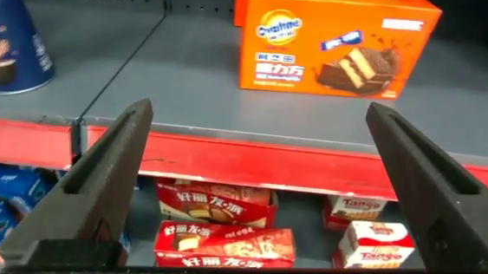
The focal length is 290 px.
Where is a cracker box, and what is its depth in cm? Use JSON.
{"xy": [193, 244], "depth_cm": 47.1}
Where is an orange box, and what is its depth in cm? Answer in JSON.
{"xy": [334, 42], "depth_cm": 27.2}
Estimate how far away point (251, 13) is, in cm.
26.1
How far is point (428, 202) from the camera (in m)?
0.08
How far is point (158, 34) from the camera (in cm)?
41.2
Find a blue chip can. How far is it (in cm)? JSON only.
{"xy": [9, 58], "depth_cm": 26.4}
